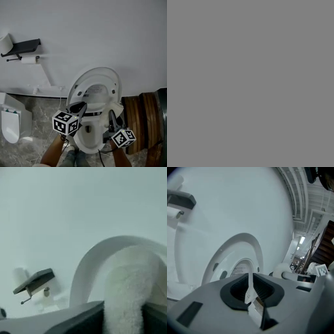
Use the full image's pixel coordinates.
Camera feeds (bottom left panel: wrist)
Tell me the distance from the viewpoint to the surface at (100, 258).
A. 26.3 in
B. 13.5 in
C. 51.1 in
B
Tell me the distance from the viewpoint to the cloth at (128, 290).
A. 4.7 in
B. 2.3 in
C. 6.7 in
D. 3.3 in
D
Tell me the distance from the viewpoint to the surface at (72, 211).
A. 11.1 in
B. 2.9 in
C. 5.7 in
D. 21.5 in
D
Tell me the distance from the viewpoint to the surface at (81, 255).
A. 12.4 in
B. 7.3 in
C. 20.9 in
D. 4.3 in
C
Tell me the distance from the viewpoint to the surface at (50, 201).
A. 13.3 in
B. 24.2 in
B
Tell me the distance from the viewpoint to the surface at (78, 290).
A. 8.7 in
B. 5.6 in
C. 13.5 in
C
